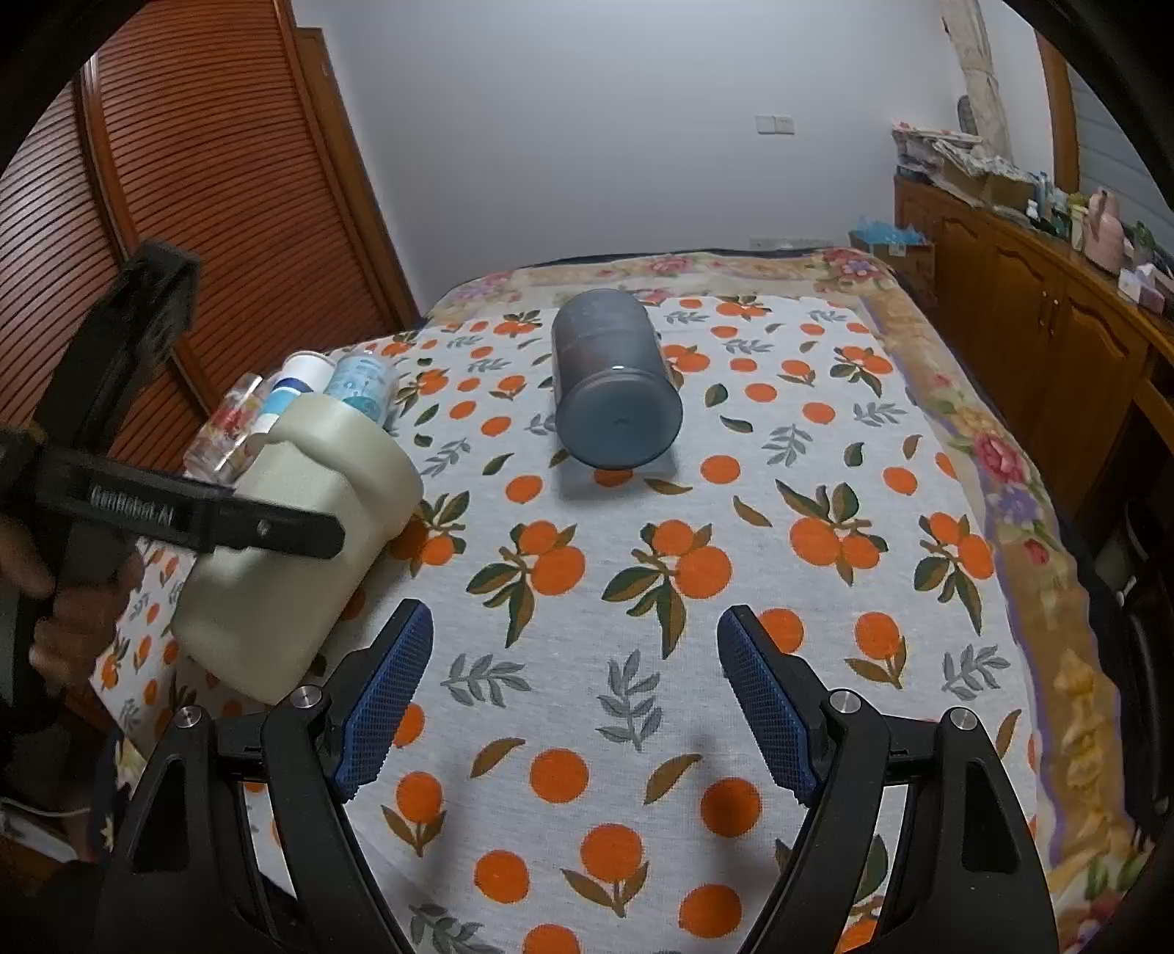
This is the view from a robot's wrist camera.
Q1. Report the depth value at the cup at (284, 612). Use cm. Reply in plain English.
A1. The z-distance from the camera to the cup at (284, 612) is 15.7 centimeters.

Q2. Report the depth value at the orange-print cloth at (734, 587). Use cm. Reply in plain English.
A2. The z-distance from the camera to the orange-print cloth at (734, 587) is 17.8 centimeters.

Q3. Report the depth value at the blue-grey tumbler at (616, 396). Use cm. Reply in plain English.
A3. The z-distance from the camera to the blue-grey tumbler at (616, 396) is 20.6 centimeters.

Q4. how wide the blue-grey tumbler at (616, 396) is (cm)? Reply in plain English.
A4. The real-world width of the blue-grey tumbler at (616, 396) is close to 5.8 centimeters.

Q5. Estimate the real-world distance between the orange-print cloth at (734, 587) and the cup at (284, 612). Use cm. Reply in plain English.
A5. The real-world distance between the orange-print cloth at (734, 587) and the cup at (284, 612) is approximately 19.1 centimeters.

